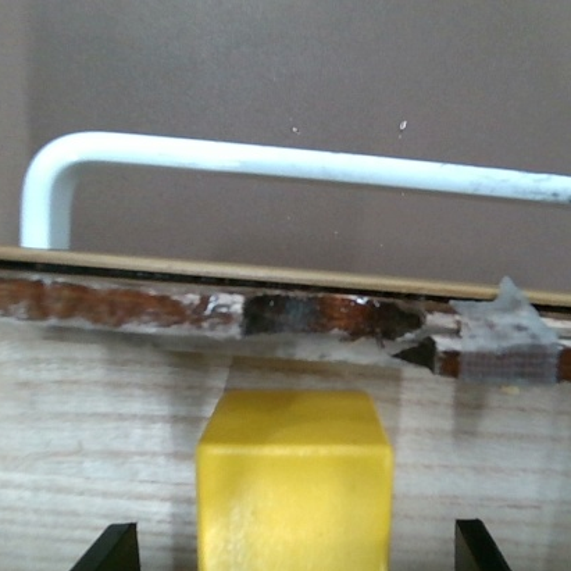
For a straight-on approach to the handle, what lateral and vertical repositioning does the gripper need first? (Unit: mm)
That's 58 millimeters to the left and 104 millimeters up.
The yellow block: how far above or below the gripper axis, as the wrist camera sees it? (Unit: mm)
Around 32 millimeters up, I think.
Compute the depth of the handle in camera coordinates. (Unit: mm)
That's 132 millimeters.
